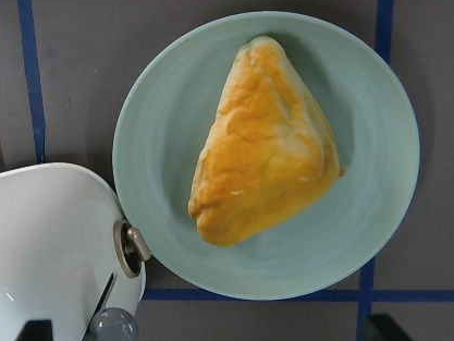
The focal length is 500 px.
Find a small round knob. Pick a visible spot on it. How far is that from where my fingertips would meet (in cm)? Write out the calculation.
Where the fingertips would meet: at (205, 330), depth: about 16.0 cm
Small round knob: at (112, 325), depth: about 24.9 cm
Forward = object depth - fingertip depth = 24.9 - 16.0 = 8.9 cm
Right of the fingertips: about -4.0 cm
Down from the fingertips: about 3.1 cm
Distance = sqrt(forward^2 + right^2 + down^2) = sqrt(8.9^2 + (-4.0)^2 + 3.1^2) = 10.2 cm
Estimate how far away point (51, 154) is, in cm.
37.4
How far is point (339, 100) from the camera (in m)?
0.336
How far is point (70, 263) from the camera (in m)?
0.266
